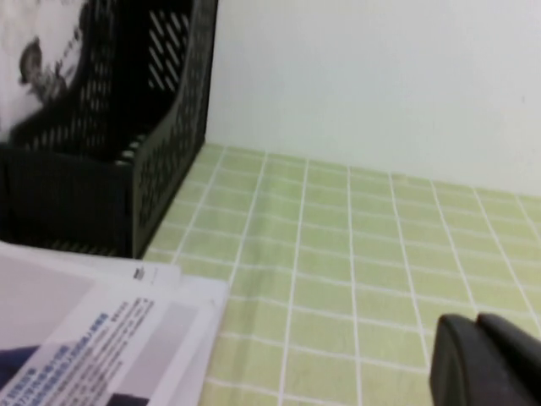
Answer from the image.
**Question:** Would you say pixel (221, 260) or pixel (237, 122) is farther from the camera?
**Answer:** Pixel (237, 122).

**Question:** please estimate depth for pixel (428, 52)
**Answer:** 519 millimeters.

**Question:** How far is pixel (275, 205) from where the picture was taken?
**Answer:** 497 millimeters.

